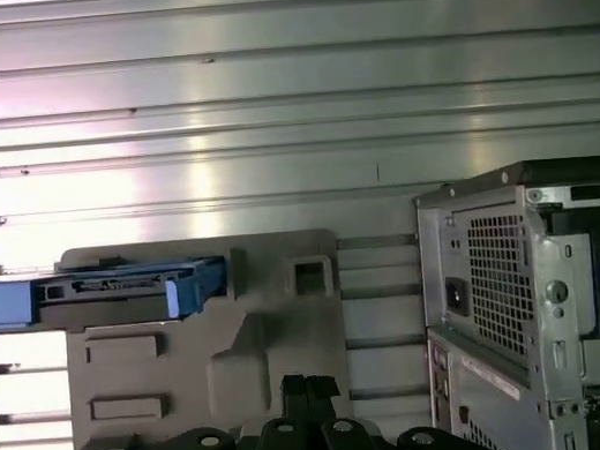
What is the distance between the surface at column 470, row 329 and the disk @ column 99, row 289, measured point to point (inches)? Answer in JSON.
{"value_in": 9.1}
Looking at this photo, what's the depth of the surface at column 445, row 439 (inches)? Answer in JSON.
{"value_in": 4.5}
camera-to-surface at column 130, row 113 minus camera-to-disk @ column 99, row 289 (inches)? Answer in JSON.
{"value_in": 6.2}
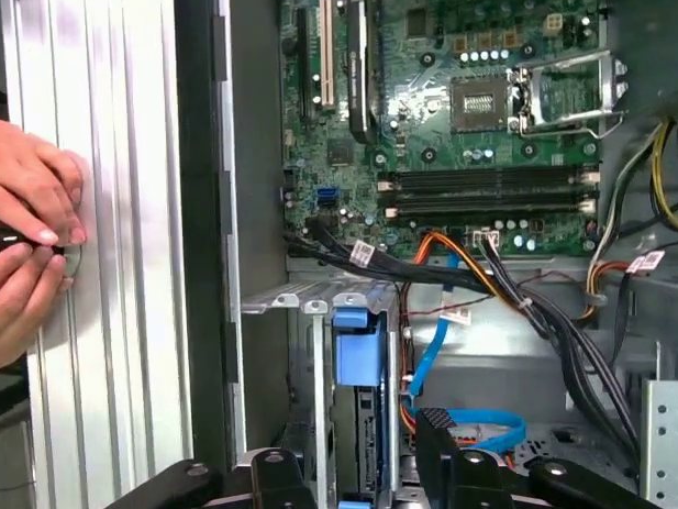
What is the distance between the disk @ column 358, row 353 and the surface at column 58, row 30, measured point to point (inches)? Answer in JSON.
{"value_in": 17.4}
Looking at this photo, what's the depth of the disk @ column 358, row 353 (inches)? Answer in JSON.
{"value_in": 8.8}
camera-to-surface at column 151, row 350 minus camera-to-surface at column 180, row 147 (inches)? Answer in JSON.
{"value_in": 8.2}
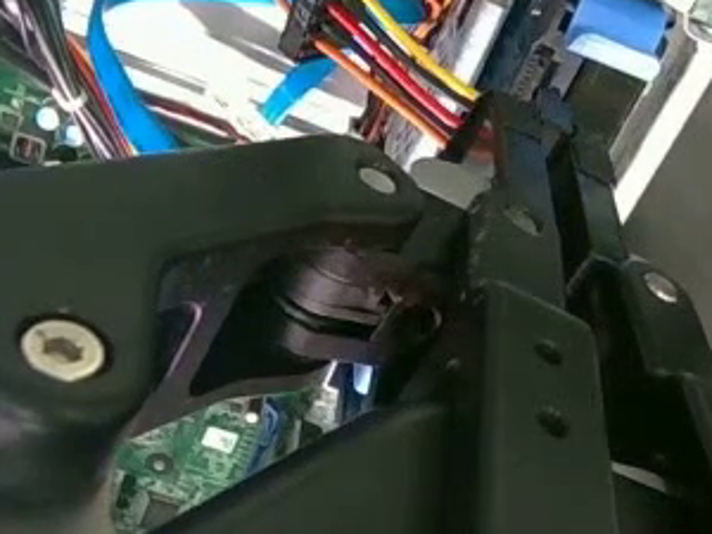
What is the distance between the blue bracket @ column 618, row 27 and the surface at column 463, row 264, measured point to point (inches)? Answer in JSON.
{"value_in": 2.8}
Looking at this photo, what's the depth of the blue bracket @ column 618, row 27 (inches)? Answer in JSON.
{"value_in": 6.2}
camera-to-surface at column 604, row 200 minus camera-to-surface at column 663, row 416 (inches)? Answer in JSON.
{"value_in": 1.6}
